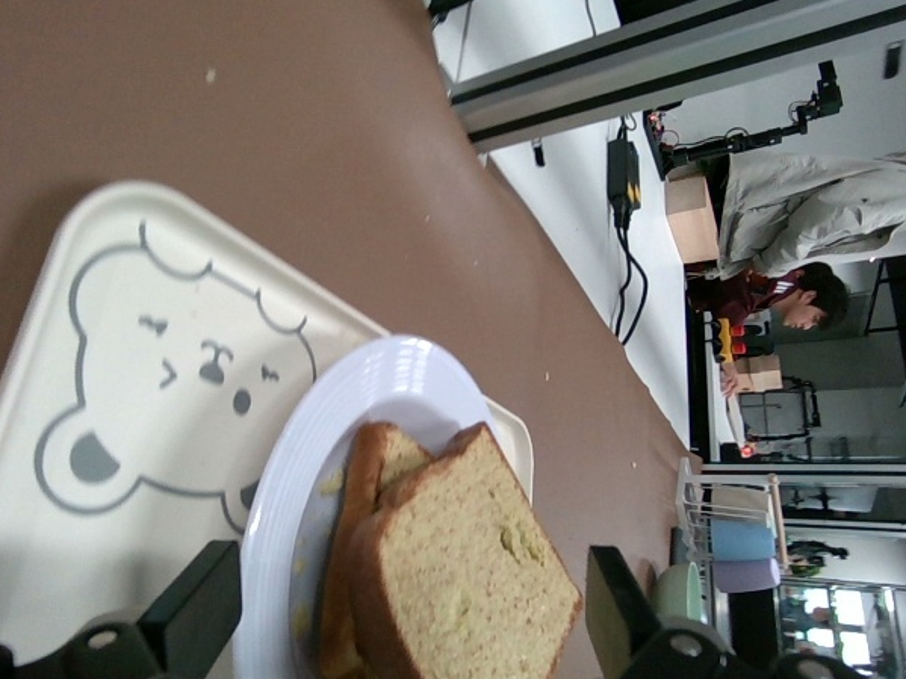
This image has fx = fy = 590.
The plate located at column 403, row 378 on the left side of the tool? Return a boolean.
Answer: True
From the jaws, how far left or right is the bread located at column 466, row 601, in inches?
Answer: Right 0.6 in.
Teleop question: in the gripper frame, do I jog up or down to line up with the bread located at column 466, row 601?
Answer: Down.
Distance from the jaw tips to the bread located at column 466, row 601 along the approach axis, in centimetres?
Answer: 7.5 cm.
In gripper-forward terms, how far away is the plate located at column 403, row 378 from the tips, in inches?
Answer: 5.2 in.
